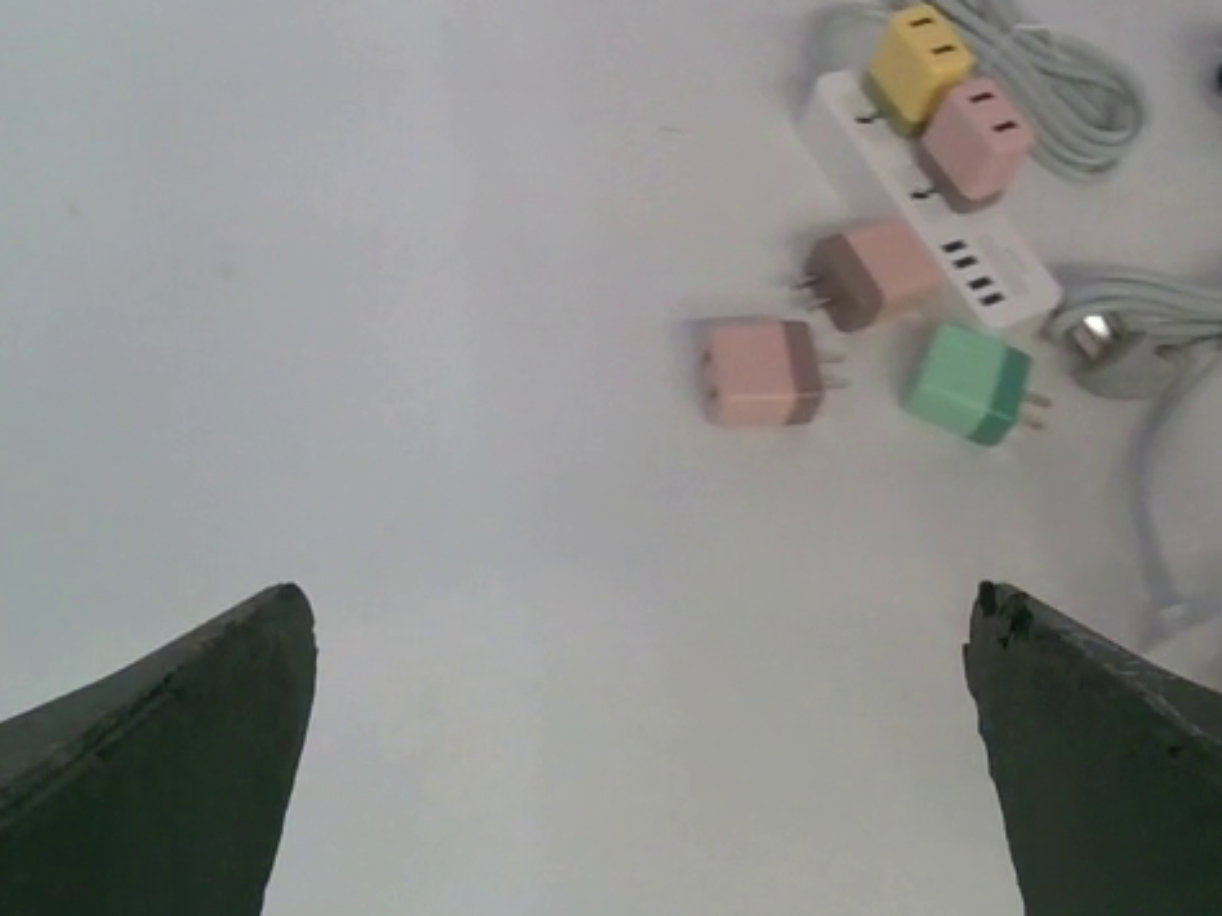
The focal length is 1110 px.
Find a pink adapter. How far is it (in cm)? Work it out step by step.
Position in the image: (976, 142)
Edge pixels: (936, 180), (1013, 104)
Apparent size = √((1013 − 936)² + (180 − 104)²) = 108 px
Real size ≈ 4.5 cm
Distance = focal length × real size / apparent size = 1110 × 4.5 / 108 = 46.2 cm
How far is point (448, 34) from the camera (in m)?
0.550
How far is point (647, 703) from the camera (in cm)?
42.0
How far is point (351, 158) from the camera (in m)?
0.507
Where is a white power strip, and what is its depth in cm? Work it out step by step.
Position in the image: (996, 276)
Edge pixels: (811, 100), (1037, 315)
Apparent size = √((1037 − 811)² + (315 − 100)²) = 312 px
Real size ≈ 15.3 cm
Distance = focal length × real size / apparent size = 1110 × 15.3 / 312 = 54.4 cm
